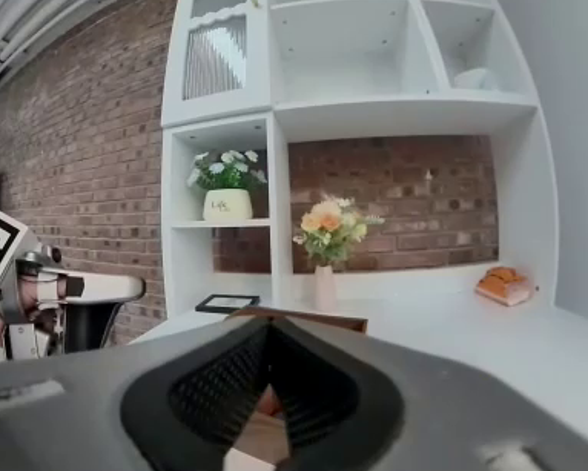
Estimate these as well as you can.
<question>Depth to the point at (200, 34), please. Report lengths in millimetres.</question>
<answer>459 mm</answer>
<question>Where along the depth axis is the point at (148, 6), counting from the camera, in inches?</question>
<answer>30.4 in</answer>
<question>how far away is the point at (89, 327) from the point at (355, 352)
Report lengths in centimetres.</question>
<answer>26.5 cm</answer>
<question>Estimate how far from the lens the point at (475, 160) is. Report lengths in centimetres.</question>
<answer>70.4 cm</answer>
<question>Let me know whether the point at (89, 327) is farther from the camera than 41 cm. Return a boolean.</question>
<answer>False</answer>
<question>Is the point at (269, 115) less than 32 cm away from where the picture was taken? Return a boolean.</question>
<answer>False</answer>
